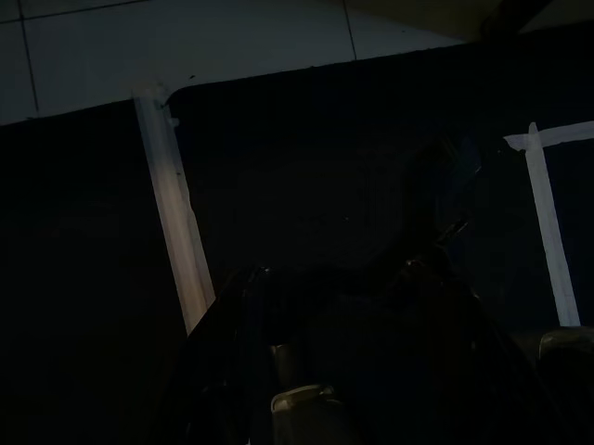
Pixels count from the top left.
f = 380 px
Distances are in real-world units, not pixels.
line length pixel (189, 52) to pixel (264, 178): 11 inches
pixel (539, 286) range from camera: 28 inches
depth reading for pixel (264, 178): 27 inches
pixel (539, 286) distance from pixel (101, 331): 32 inches
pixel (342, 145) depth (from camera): 28 inches
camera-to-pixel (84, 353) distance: 26 inches
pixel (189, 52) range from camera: 28 inches
